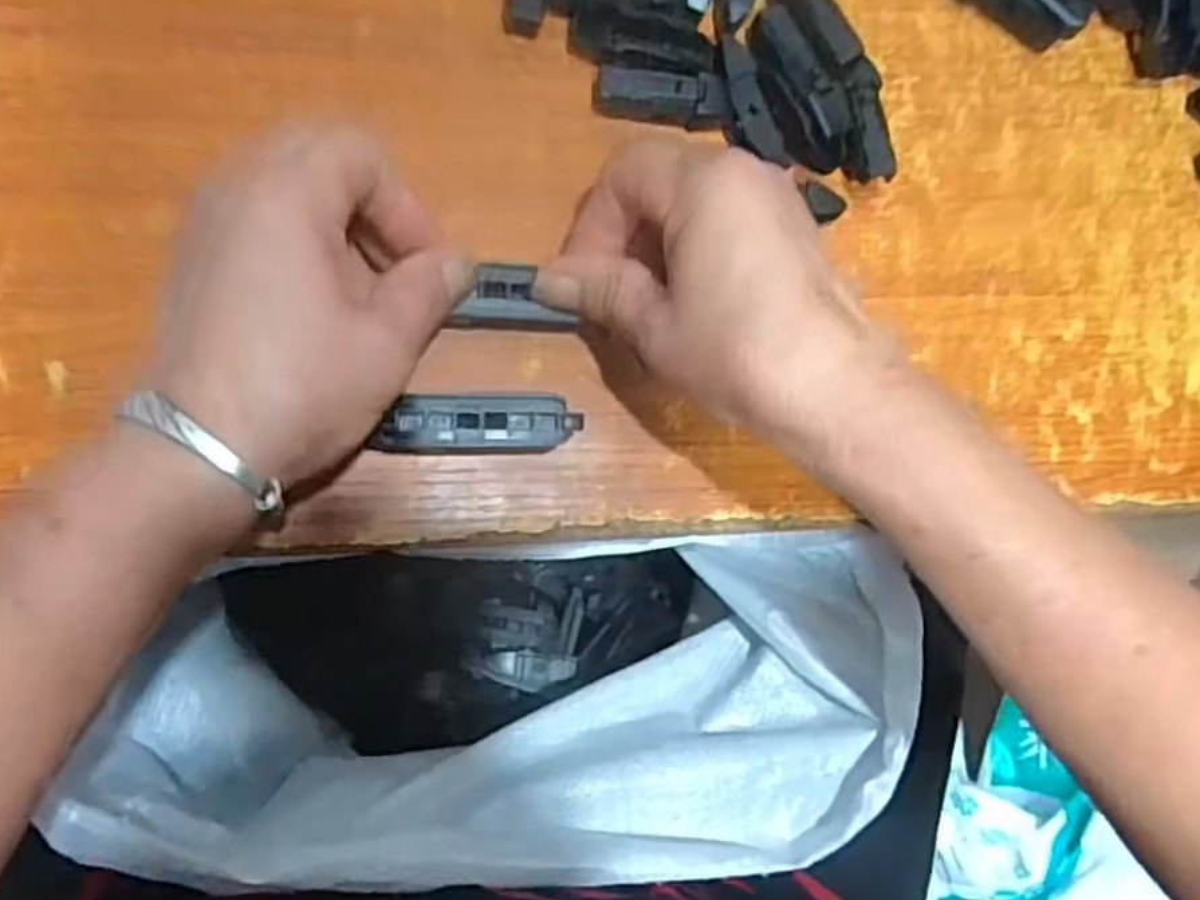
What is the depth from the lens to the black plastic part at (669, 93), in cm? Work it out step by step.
Edge pixels: (592, 94), (729, 103)
Actual span across the line of sight ~ 5.1 cm
Apparent span = sqrt((729 - 592)**2 + (103 - 94)**2) = 137 px
Focal length ~ 950 px
Distance = focal length * actual span / apparent span = 950 * 5.1 / 137 = 35.4 cm
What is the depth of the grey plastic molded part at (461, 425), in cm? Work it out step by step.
Edge pixels: (379, 424), (584, 424)
Actual span across the line of sight ~ 7.3 cm
Apparent span = 584 - 379 = 205 px
Distance = focal length * actual span / apparent span = 950 * 7.3 / 205 = 33.8 cm
